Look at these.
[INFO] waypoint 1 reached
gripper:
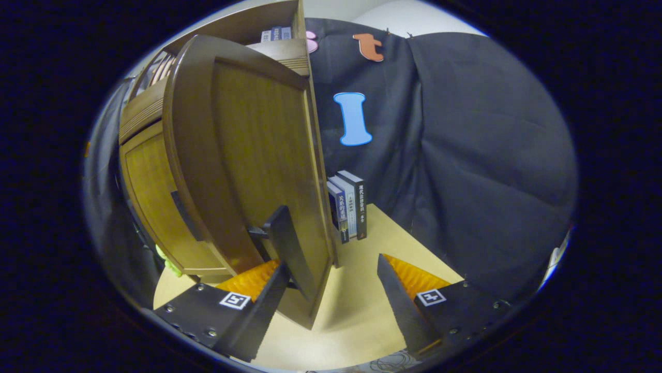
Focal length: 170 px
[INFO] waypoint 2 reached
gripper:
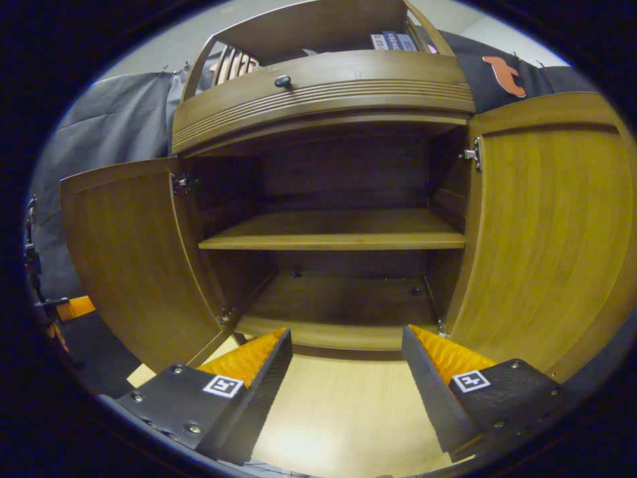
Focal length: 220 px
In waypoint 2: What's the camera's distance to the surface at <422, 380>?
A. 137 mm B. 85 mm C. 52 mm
B
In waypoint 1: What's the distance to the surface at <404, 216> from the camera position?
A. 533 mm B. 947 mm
B
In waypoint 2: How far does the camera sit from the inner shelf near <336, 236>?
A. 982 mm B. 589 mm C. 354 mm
C
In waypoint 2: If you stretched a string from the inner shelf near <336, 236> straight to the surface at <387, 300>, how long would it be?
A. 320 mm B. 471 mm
A
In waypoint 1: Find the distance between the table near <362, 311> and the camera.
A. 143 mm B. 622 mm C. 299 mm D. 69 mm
C
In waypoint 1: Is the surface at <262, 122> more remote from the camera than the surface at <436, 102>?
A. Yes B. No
B
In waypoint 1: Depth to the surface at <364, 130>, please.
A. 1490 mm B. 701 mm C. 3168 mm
B
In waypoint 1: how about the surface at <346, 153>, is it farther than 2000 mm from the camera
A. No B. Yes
A
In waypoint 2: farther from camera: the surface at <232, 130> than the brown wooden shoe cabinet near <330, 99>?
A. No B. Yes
B
